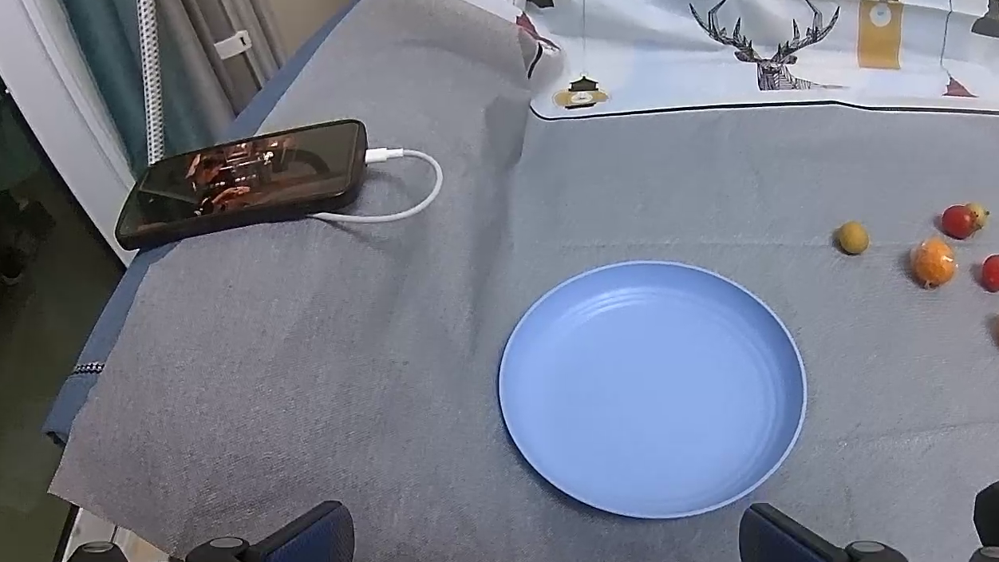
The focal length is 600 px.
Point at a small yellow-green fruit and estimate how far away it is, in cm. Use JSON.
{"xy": [853, 239], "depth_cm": 45.1}
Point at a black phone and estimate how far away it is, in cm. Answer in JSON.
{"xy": [286, 175], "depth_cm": 30.8}
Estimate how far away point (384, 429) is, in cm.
29.4
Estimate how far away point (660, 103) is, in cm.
60.6
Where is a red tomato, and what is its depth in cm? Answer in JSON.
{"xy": [995, 275], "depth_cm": 40.4}
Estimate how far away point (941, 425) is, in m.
0.356
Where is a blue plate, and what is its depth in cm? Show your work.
Position in the image: (653, 387)
Opposite edges: (498, 383), (805, 397)
Size in pixels = √((805 - 498)² + (397 - 383)²) = 307 px
Real size ≈ 19.9 cm
Depth = focal length · real size / size in pixels = 600 · 19.9 / 307 = 38.9 cm
